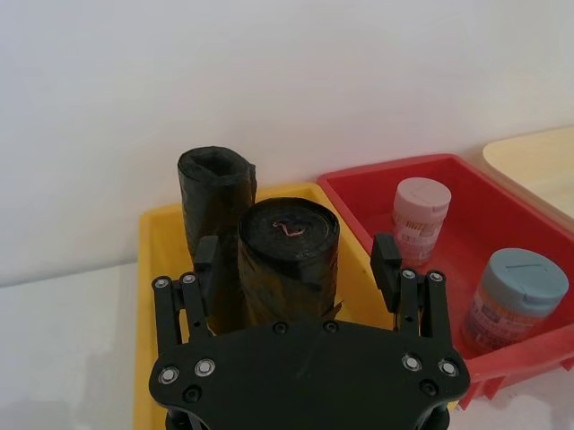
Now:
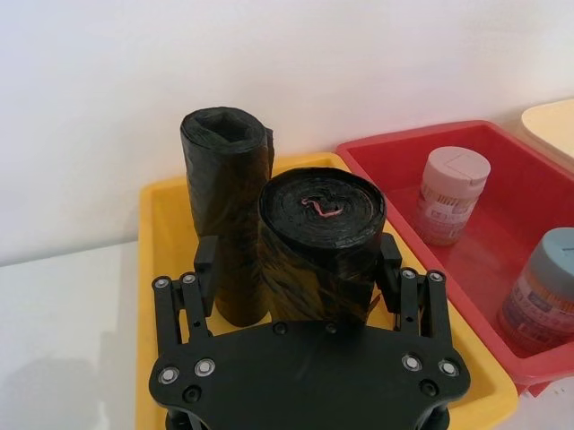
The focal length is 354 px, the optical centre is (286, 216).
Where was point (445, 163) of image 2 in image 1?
[411, 192]
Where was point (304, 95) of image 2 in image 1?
[286, 133]
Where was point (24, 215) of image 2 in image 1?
[33, 239]
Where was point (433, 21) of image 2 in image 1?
[398, 70]
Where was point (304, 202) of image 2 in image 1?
[275, 224]
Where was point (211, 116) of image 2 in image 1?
[203, 154]
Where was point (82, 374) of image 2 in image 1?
[82, 385]
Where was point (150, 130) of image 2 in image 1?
[150, 163]
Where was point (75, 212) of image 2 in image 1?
[79, 237]
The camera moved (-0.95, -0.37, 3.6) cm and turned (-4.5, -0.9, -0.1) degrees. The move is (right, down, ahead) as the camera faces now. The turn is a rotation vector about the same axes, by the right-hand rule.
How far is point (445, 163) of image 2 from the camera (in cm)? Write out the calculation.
Same point in image 1: (411, 192)
Lens distortion: small
With the camera's turn undone = (411, 192) rotated by (4.5, 0.9, 0.1) degrees = (418, 164)
Disparity in x = 418 − 445 = -27 px
Pixels from centre = 418 − 286 = 132 px
Depth = (focal length × move right − pixels from centre × move ahead) ÷ disparity = (354 × (-0.95) − 132 × 3.6) ÷ (-27) = (-336.3 − 475.2) ÷ (-27) = -811.5 ÷ (-27) = 30.1 cm
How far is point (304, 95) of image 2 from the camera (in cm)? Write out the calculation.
Same point in image 1: (286, 133)
Lens distortion: small
With the camera's turn undone = (286, 133) rotated by (4.5, 0.9, 0.1) degrees = (292, 103)
Disparity in x = 292 − 304 = -12 px
Pixels from centre = 292 − 286 = 6 px
Depth = (focal length × move right − pixels from centre × move ahead) ÷ disparity = (354 × (-0.95) − 6 × 3.6) ÷ (-12) = (-336.3 − 21.6) ÷ (-12) = -357.9 ÷ (-12) = 29.8 cm
